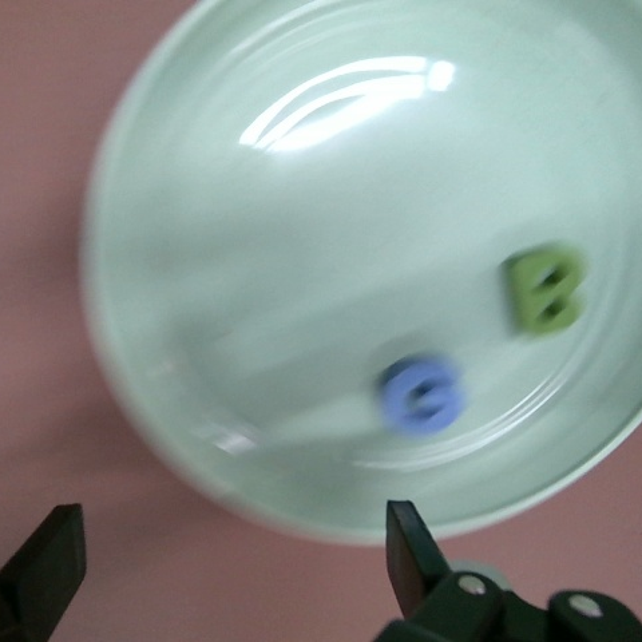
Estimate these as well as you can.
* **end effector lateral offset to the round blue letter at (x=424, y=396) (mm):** 69 right
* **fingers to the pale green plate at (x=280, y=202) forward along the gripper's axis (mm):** 27
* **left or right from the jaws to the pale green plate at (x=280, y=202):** right
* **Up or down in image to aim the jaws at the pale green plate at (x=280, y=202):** up
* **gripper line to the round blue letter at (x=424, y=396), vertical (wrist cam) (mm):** 29 up
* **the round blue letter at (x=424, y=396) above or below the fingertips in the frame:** above
